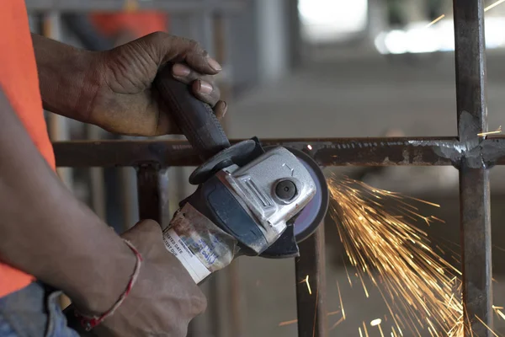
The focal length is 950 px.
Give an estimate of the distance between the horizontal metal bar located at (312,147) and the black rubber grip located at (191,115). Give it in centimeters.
About 15.4 centimeters.
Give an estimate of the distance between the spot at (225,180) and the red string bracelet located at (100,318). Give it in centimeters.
About 20.8 centimeters.
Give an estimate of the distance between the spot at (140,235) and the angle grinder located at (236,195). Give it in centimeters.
About 11.3 centimeters.
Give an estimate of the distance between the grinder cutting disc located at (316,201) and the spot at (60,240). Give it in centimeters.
About 35.7 centimeters.
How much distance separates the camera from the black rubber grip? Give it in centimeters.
About 116.5 centimeters.
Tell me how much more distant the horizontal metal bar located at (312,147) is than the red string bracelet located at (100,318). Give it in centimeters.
About 20.4 centimeters.
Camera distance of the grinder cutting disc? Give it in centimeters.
About 115.7 centimeters.
